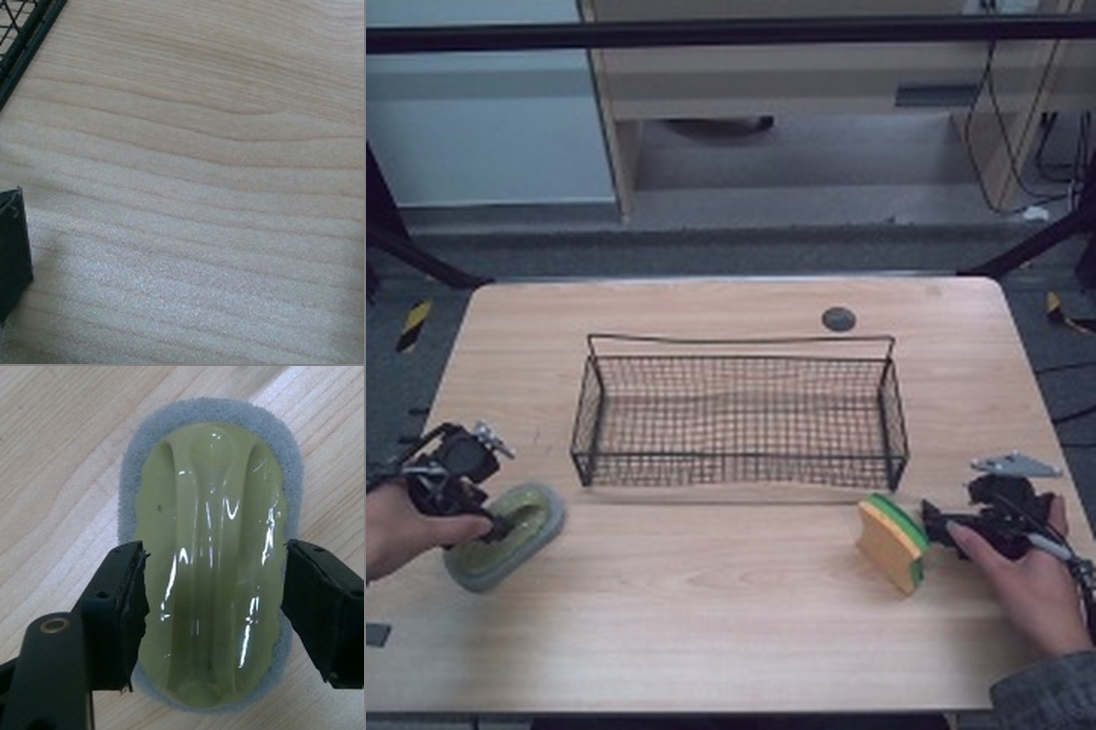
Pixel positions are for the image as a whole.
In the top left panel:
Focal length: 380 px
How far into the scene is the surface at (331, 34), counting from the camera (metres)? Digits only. 0.14
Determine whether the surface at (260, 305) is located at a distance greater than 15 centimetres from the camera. no
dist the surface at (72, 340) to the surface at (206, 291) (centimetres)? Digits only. 3
